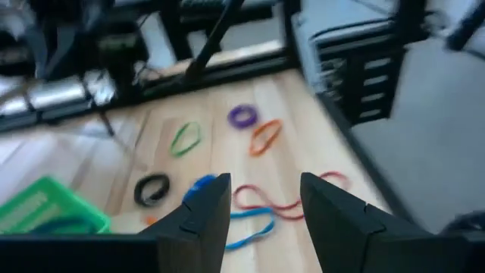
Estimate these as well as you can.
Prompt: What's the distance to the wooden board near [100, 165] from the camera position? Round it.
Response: about 41 cm

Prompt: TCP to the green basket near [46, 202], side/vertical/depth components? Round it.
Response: left 26 cm, down 12 cm, forward 16 cm

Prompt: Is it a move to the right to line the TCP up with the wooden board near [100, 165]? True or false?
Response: false

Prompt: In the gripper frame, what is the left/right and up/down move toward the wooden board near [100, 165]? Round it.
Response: left 25 cm, down 13 cm

